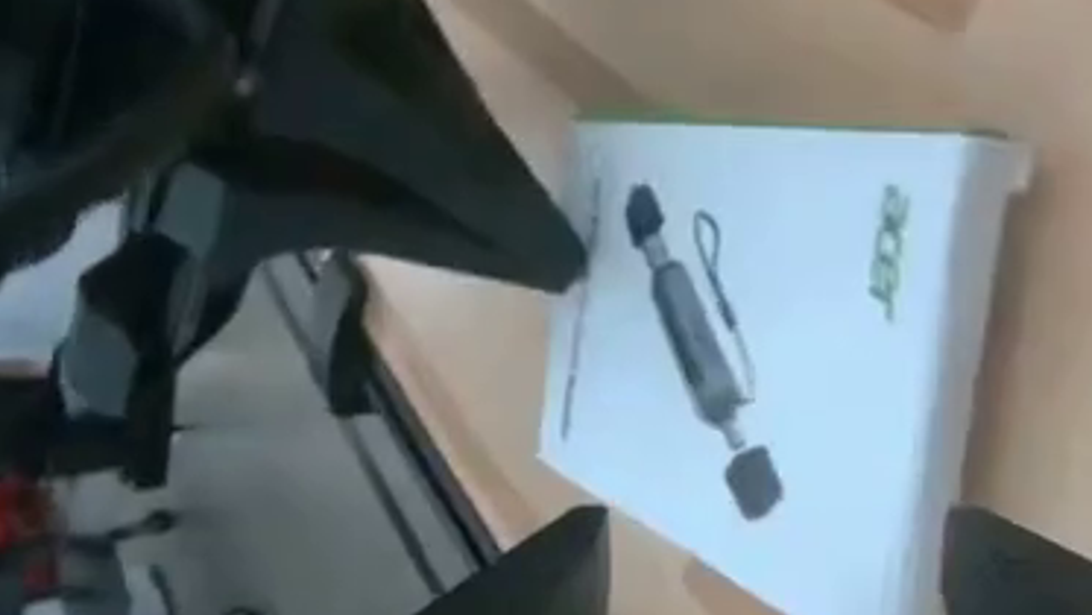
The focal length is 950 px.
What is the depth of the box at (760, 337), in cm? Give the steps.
True size ≈ 8.8 cm
Endpoints: (712, 566), (805, 130)
Apparent size = √((805 − 712)² + (566 − 130)²) = 446 px
Depth = focal length × true size / apparent size = 950 × 8.8 / 446 = 18.7 cm
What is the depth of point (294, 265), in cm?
40.5
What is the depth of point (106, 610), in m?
3.378
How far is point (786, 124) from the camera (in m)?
0.191
